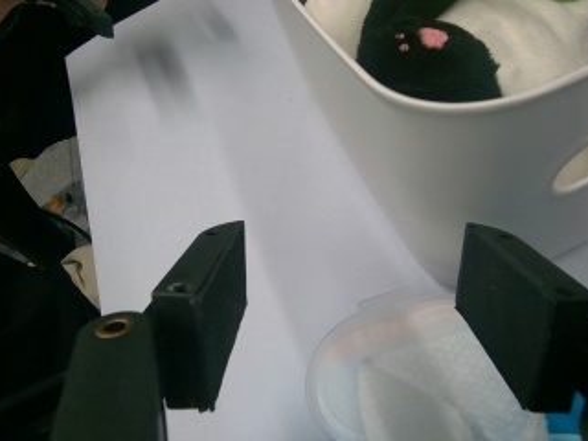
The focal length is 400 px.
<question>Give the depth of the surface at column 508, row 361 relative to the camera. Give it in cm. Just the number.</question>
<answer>7.8</answer>
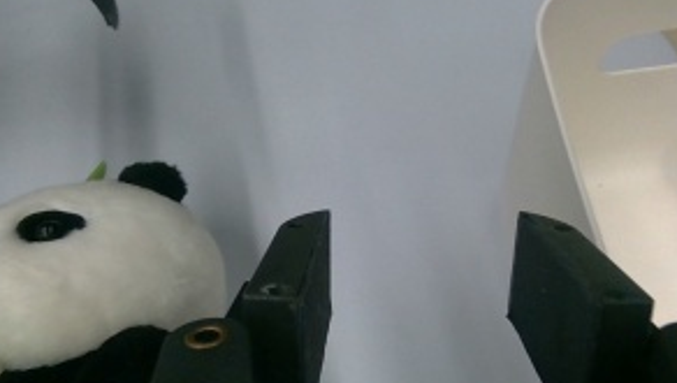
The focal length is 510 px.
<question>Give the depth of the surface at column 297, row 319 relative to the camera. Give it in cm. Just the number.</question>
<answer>7.2</answer>
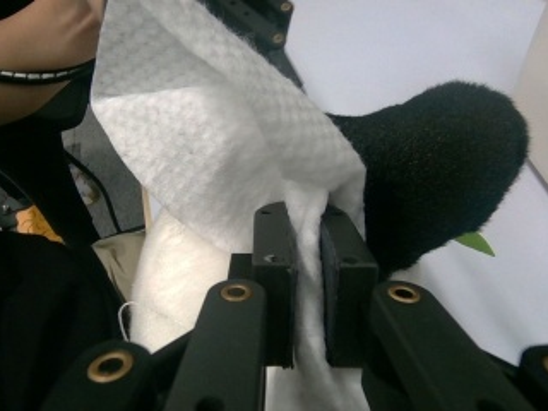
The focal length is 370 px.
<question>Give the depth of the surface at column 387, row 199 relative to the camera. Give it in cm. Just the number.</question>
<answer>11.1</answer>
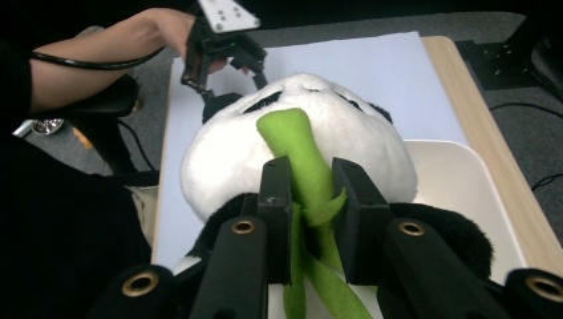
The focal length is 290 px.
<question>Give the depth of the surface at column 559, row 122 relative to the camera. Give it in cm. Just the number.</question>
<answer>123.8</answer>
